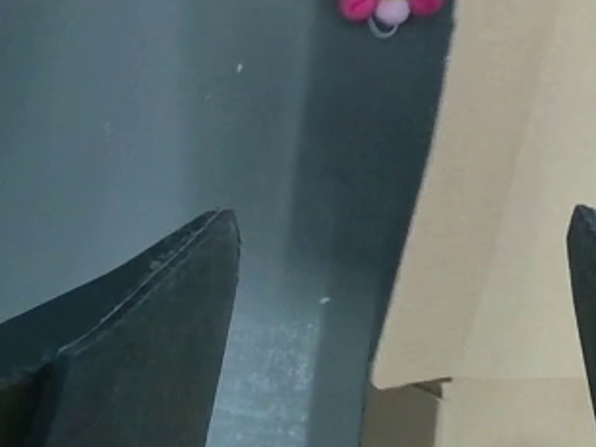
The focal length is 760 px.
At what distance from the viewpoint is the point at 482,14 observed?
217 mm

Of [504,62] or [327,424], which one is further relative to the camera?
[327,424]

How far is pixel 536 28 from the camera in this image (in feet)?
0.784

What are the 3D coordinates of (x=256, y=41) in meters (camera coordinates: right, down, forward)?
(-0.018, -0.077, 0.318)

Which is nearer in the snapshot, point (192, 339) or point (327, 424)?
point (192, 339)

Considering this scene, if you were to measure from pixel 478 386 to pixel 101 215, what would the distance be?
0.194m

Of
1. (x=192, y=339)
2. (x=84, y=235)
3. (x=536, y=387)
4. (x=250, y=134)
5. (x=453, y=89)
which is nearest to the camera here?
(x=192, y=339)

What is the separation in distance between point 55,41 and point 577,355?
24.2 centimetres

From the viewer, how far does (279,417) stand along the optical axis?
1.091ft

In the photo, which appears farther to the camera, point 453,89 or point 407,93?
point 407,93

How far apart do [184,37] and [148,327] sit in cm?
22.2

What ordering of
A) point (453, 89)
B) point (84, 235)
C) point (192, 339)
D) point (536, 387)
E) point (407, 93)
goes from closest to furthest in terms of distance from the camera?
point (192, 339)
point (453, 89)
point (84, 235)
point (407, 93)
point (536, 387)

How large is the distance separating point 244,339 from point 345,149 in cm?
9.1

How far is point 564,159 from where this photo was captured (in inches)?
10.66

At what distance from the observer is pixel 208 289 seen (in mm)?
135

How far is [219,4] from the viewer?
0.311m

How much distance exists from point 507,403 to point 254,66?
20.5 centimetres

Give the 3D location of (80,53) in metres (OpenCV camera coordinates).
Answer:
(-0.082, -0.065, 0.294)

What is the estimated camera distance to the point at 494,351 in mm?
294

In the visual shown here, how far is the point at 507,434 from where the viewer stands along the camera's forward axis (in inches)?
14.82

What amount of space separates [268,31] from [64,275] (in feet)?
0.412

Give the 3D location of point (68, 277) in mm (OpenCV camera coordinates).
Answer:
(-84, 19, 298)

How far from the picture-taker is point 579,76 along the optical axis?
259mm
